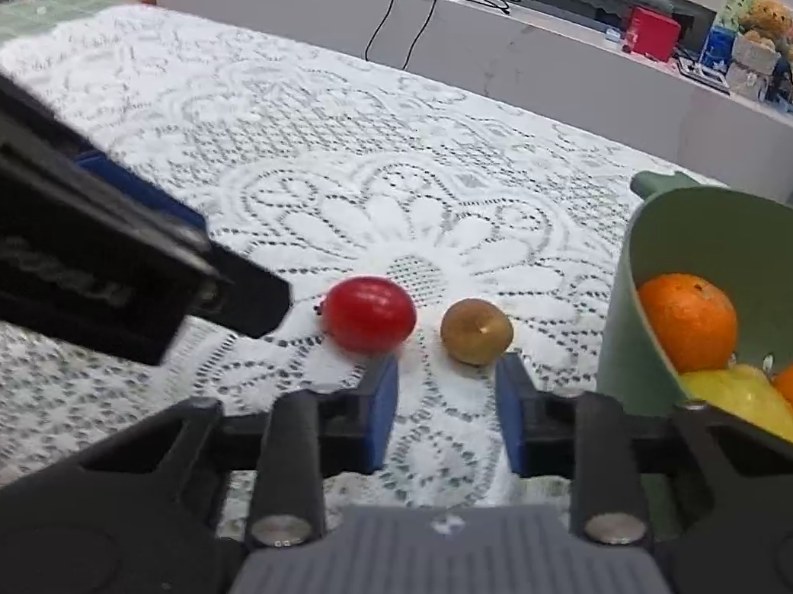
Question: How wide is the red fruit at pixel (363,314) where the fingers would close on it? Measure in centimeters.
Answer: Around 3.3 centimeters across.

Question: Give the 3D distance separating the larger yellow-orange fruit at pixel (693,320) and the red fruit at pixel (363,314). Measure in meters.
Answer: Around 0.117 meters, point to point.

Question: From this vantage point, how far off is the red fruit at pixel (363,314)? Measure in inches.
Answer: Maybe 8.0 inches.

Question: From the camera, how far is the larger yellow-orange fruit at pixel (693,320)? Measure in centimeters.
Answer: The depth is 18.2 centimeters.

